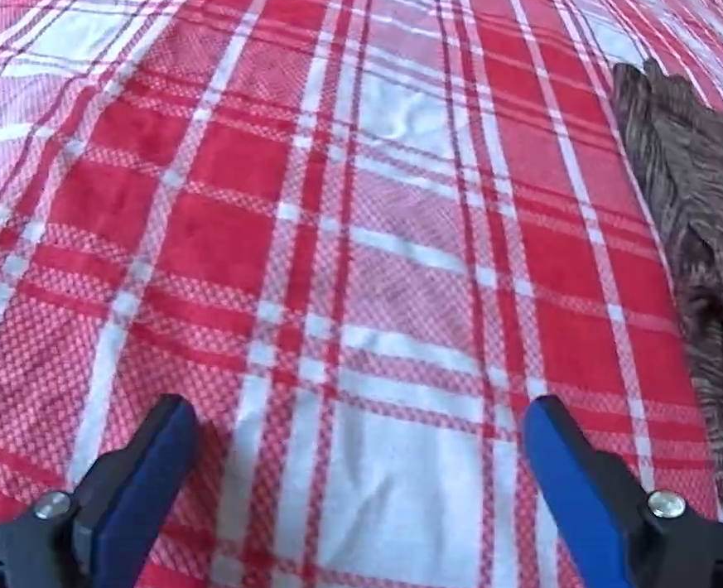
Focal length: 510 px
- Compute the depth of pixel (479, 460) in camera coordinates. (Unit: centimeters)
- 13.1 centimeters.
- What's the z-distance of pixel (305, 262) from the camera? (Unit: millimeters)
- 154 millimeters.
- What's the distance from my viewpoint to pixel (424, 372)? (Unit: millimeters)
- 143 millimeters.
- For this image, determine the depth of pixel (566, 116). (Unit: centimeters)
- 24.6 centimeters.
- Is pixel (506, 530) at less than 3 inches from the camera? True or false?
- False.
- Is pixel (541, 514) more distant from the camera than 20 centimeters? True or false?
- False.
